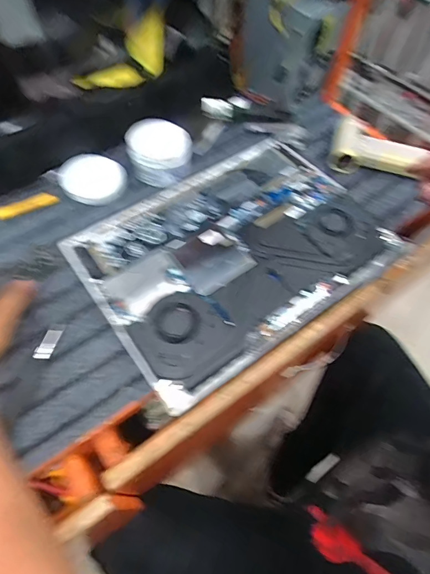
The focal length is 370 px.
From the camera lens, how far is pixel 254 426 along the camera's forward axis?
106.6 cm

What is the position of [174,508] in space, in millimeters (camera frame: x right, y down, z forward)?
(-64, 351, 591)

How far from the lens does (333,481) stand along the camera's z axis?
40.0 cm

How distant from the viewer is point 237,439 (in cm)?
105.9

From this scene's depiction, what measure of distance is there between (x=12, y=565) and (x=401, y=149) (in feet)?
2.129

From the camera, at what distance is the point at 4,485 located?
284 mm

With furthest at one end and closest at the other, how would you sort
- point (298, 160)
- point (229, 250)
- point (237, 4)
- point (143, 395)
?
point (237, 4) → point (298, 160) → point (229, 250) → point (143, 395)

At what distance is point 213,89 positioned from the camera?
591 mm

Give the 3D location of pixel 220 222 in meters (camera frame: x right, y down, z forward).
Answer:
(0.008, -0.084, 0.488)

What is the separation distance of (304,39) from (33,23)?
0.366 meters

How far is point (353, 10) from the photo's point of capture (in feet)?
1.766

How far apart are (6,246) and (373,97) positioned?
1.086 metres

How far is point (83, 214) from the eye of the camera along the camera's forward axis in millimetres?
508

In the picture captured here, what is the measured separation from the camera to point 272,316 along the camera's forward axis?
420 millimetres

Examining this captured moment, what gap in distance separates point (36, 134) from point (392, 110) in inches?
38.88

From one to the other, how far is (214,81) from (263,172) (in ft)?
0.607

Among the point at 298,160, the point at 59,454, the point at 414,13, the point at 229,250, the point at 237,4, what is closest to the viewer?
the point at 59,454

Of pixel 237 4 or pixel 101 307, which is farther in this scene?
pixel 237 4

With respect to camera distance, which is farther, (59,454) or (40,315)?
(40,315)

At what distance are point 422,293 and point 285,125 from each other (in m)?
0.850

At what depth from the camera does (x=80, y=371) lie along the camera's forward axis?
0.401 meters

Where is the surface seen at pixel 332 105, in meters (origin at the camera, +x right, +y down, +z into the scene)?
(0.207, -0.319, 0.655)

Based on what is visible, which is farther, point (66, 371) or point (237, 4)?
point (237, 4)
